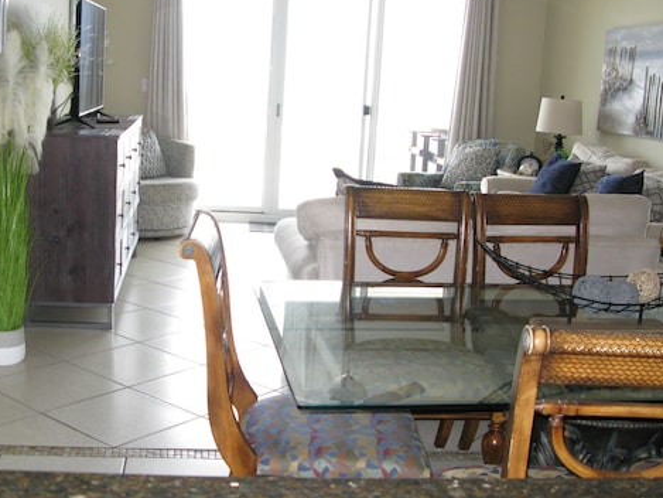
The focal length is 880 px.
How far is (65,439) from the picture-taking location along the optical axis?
3212mm

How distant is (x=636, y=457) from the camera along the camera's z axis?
2358 mm

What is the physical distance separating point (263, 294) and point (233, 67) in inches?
220

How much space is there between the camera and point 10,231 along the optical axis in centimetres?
370

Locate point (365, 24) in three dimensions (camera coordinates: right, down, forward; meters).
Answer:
(0.31, -2.06, 8.15)

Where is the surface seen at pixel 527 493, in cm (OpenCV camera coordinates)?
(20, 25, 92)

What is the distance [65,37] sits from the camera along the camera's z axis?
4453mm

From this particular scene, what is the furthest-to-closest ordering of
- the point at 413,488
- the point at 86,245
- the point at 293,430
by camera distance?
the point at 86,245 > the point at 293,430 > the point at 413,488

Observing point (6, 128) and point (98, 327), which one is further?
point (98, 327)

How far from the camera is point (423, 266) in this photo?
12.2ft

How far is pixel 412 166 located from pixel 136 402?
17.7 ft

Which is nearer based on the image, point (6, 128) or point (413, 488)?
point (413, 488)

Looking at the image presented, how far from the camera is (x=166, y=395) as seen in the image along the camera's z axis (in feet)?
12.2

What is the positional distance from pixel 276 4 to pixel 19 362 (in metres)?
4.91

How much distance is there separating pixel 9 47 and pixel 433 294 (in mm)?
2008

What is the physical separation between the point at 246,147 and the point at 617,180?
398 centimetres

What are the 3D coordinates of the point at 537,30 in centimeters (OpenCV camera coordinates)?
(194, -205, 839)

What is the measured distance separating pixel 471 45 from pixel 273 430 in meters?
6.58

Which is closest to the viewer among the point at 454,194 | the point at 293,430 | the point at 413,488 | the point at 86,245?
the point at 413,488

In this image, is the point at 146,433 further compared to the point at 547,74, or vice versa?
the point at 547,74

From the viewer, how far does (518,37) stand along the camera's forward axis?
330 inches

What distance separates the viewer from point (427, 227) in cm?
368

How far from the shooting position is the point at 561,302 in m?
2.99
